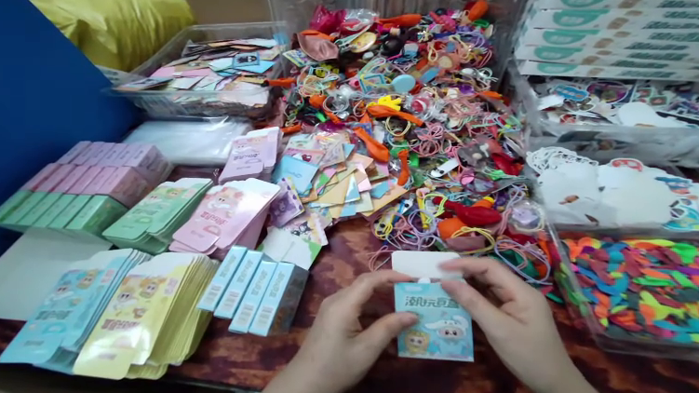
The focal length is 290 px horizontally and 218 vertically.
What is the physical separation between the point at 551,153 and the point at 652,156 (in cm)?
17.4

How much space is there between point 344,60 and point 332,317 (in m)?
0.546

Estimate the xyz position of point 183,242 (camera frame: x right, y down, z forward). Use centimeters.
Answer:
(-22.9, 8.2, 40.9)

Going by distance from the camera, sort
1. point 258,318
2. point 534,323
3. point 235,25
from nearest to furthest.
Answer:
point 534,323 → point 258,318 → point 235,25

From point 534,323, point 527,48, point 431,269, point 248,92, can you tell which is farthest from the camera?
point 248,92

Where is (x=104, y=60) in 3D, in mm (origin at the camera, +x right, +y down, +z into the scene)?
(-602, -437, 621)

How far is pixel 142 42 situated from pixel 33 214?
0.647 m

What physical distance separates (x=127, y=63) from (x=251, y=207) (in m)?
0.699

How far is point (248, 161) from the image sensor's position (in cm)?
48.3

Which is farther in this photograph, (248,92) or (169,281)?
(248,92)

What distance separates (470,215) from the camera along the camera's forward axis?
0.408 metres

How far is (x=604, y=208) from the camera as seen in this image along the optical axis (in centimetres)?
40.9

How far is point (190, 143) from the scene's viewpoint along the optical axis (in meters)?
0.561

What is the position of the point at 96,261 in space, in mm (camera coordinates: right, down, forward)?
(-344, 115, 403)

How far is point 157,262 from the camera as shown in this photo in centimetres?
39.0

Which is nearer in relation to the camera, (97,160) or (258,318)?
(258,318)

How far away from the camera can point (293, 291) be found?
0.382 meters

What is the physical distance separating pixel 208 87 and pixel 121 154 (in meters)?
0.259

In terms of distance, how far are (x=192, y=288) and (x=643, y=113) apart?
0.760 metres

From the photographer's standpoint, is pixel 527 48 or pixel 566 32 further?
pixel 527 48

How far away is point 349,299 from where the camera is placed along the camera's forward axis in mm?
277

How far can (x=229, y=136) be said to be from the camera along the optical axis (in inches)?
22.31

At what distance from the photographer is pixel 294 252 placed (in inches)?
17.33
